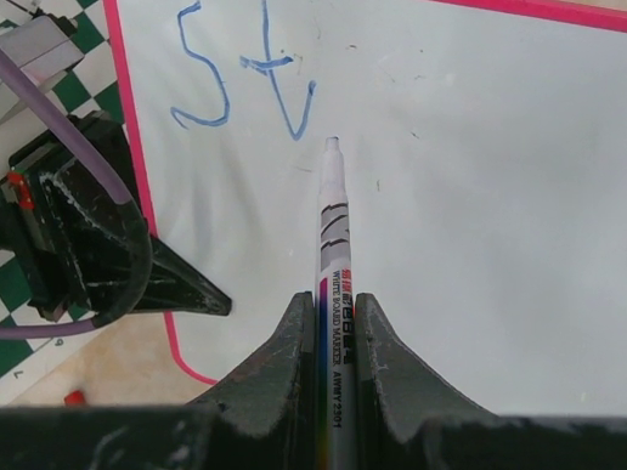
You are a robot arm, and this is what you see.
Could you estimate how far the spot at pixel column 363, row 10 is from the camera?
1: 7.7 in 2: 11.3 in
1
Which is farther from the spot the photo was taken from, the spot at pixel column 10, row 190 or the spot at pixel column 192, row 277?
1: the spot at pixel column 192, row 277 2: the spot at pixel column 10, row 190
1
How far is the spot at pixel column 416, row 368 from me, looking through this camera?
1: 3.6 in 2: 2.1 in 3: 1.3 in 4: 6.0 in
1
Which of these is closer to the viewer: the spot at pixel column 543, row 71 or the spot at pixel column 207, row 372?
1: the spot at pixel column 207, row 372 2: the spot at pixel column 543, row 71
2
Report the depth value at the spot at pixel column 620, row 47.
1: 1.5 in 2: 7.0 in 3: 3.2 in 4: 0.7 in
2
